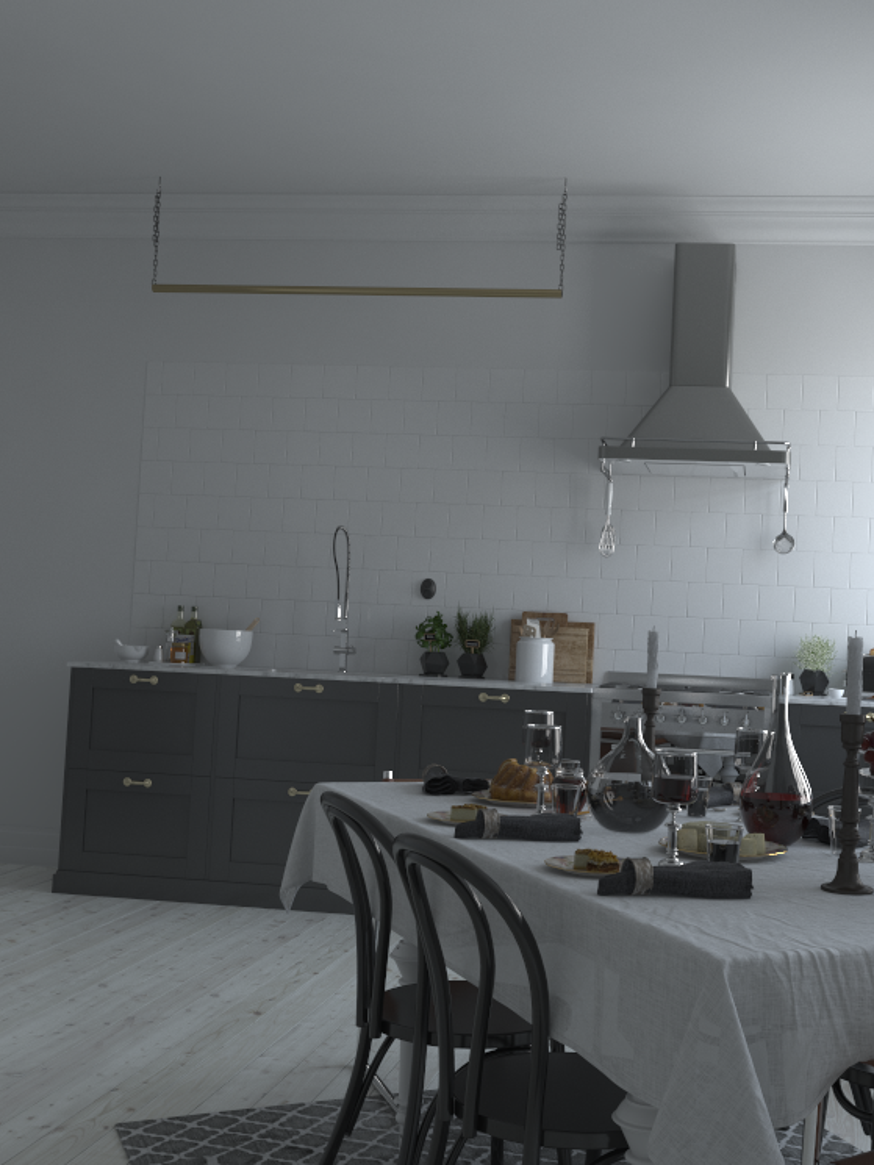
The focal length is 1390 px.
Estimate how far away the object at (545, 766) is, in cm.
302.1
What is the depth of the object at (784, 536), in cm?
643.0
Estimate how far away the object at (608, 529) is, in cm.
651.0
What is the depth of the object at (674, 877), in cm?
224.3
